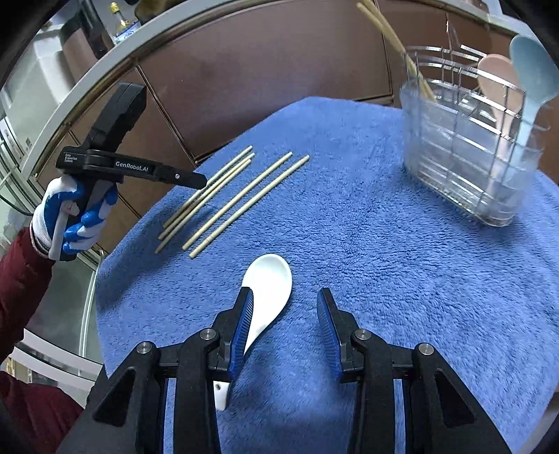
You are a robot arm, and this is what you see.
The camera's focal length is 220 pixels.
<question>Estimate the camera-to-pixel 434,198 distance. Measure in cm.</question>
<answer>16.7 cm.</answer>
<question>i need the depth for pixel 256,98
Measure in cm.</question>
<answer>39.6 cm.</answer>
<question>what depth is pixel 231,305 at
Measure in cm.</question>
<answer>17.3 cm.</answer>
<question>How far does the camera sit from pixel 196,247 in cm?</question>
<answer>22.8 cm.</answer>
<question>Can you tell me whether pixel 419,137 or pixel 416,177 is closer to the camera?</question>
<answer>Pixel 419,137.</answer>
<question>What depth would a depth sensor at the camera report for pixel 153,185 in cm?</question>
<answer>48.0 cm.</answer>
